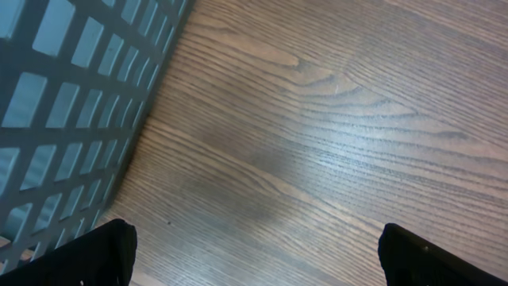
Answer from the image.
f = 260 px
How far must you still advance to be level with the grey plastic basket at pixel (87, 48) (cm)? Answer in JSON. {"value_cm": 7.5}
